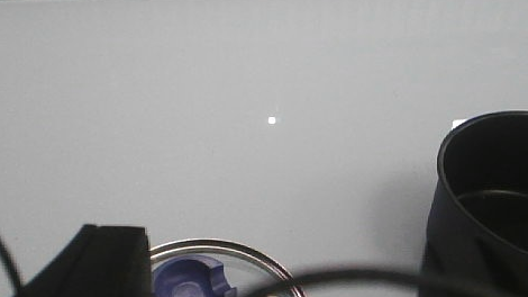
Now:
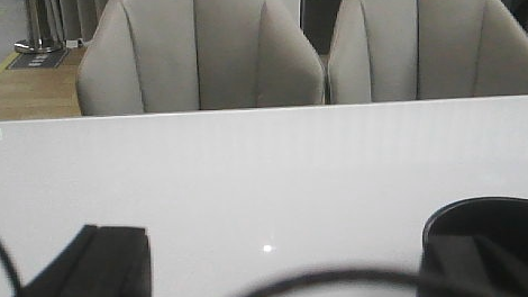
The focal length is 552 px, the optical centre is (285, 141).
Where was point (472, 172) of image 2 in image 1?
[492, 69]
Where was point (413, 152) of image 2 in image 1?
[431, 44]
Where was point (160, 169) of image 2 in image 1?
[157, 61]
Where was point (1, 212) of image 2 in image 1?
out of view
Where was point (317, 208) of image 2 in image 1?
[325, 110]
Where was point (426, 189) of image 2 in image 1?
[442, 88]
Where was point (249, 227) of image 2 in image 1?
[253, 131]
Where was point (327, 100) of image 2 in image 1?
out of view
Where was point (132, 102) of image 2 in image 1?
out of view
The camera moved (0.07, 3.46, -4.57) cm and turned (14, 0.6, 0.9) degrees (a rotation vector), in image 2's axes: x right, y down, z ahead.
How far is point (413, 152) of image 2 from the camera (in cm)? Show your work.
In image 1: (431, 44)
Lens distortion: small
Without the rotation = (431, 44) rotated by (-14, -0.6, -0.9) degrees = (422, 178)
Disparity in y = 178 - 152 = 26 px
Pixels from centre = 178 - 141 = 37 px
Depth = (focal length * move down - pixels from centre * move ahead) / disparity = (552 * 3.46 - 37 * (-4.57)) / 26 = (1909.92 - (-169.09)) / 26 = 2079.01 / 26 = 80.0 cm
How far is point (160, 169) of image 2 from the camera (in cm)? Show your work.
In image 1: (157, 61)
Lens distortion: small
Without the rotation = (157, 61) rotated by (-14, -0.6, -0.9) degrees = (151, 199)
Disparity in y = 199 - 169 = 30 px
Pixels from centre = 199 - 141 = 58 px
Depth = (focal length * move down - pixels from centre * move ahead) / disparity = (552 * 3.46 - 58 * (-4.57)) / 30 = (1909.92 - (-265.06)) / 30 = 2174.98 / 30 = 72.5 cm
